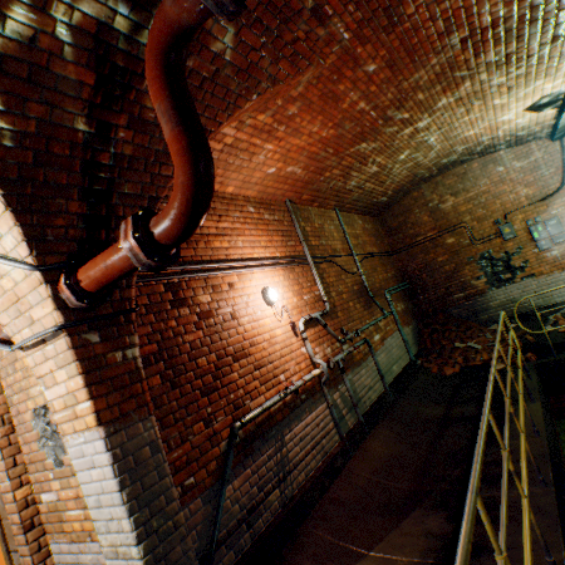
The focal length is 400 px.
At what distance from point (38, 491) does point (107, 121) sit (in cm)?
330

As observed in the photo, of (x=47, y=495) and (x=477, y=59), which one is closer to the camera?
(x=47, y=495)

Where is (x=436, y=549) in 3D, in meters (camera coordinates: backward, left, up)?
(-3.64, -1.38, -2.41)

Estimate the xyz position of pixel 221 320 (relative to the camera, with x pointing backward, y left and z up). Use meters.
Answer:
(-4.46, 0.69, -0.43)

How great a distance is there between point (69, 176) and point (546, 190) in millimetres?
10691

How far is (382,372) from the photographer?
309 inches

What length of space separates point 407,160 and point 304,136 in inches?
151

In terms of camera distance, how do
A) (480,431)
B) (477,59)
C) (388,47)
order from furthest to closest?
(477,59) > (388,47) > (480,431)

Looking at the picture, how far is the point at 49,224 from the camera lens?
2587mm

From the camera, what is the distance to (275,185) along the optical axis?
620cm

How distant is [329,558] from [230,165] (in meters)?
4.36

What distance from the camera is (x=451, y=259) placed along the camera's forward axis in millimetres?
11037

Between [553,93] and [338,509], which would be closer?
[338,509]

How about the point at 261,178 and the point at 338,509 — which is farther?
the point at 261,178

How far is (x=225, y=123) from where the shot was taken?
3.99 m

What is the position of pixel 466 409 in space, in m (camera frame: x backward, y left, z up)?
(-6.76, -3.03, -2.12)

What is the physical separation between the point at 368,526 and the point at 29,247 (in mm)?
4074

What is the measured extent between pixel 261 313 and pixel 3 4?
3838 mm

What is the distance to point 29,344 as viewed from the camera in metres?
2.87

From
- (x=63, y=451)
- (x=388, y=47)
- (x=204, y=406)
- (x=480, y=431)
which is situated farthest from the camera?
(x=388, y=47)

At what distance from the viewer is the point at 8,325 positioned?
9.56 ft

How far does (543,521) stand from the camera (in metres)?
3.71

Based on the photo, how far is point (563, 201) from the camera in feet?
32.1
